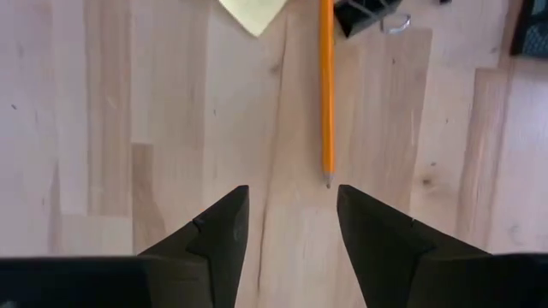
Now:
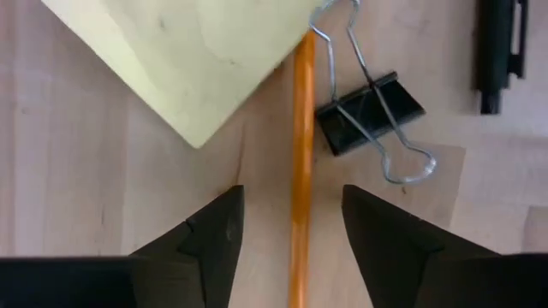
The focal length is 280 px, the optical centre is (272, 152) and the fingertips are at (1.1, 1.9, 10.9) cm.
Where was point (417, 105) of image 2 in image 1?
out of view
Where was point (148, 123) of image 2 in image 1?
[222, 22]
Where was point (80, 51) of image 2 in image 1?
out of view
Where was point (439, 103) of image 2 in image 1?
out of view
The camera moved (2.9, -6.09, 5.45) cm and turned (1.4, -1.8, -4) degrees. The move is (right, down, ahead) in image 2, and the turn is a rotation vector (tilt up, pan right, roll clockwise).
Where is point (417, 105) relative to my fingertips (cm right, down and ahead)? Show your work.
Same point in image 1: out of view, so can't triangulate
Depth ≈ 10.2 cm
Right of the camera = (x - centre x) × depth / focal length = (417 - 272) × 10.2 / 280 = 5.3 cm
Down from the camera = (y - centre y) × depth / focal length = (105 - 152) × 10.2 / 280 = -1.7 cm
Offset = (right, down, depth) - fingertips = (5.3, -1.7, 10.2) - (1.1, 1.9, 10.9) = (4.2, -3.6, -0.7) cm
Would closing now pinch that exact spot? no
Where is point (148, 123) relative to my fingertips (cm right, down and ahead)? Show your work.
Same point in image 1: (222, 22)
Lens distortion: small
Corrected for the turn = (222, 22) rotated by (-1.4, 1.8, 4) degrees = (240, 28)
Shift in y = 28 - 123 = -95 px
Pixels from centre = 28 - 152 = -124 px
Depth = (focal length × move down - pixels from centre × move ahead) / shift = (280 × (-6.09) - (-124) × 5.45) / (-95) = (-1705.2 - (-675.8)) / (-95) = -1029.4 / (-95) = 10.8 cm
Right of the camera = (x - centre x) × depth / focal length = (148 - 272) × 10.8 / 280 = -4.8 cm
Down from the camera = (y - centre y) × depth / focal length = (123 - 152) × 10.8 / 280 = -1.1 cm
Offset = (right, down, depth) - fingertips = (-4.8, -1.1, 10.8) - (1.1, 1.9, 10.9) = (-5.9, -3.0, -0.1) cm
Would closing now pinch that exact spot? no
